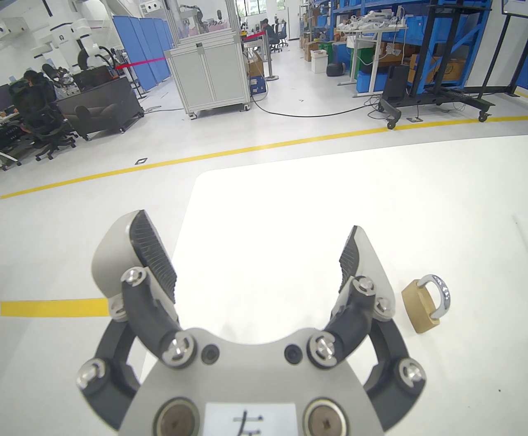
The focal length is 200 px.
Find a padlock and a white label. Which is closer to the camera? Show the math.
Padlock: pixel (424, 317), depth ≈ 18.7 cm
White label: pixel (224, 418), depth ≈ 4.8 cm
Comparison: 4.8 < 18.7
Answer: white label
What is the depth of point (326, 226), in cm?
31.4
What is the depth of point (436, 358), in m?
0.179
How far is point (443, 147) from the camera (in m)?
0.397
